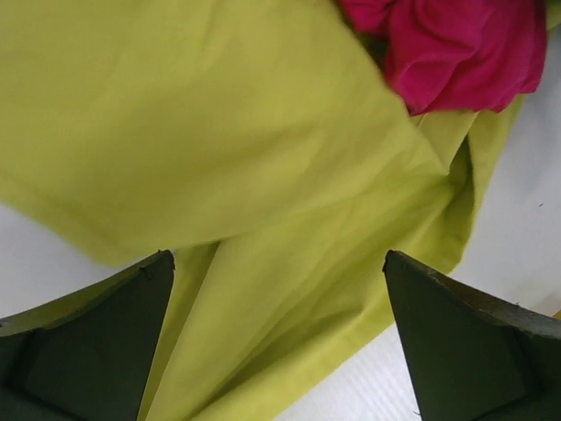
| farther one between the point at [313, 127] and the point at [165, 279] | The point at [313, 127] |
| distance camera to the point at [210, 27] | 8.8in |
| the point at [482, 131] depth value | 9.9in |
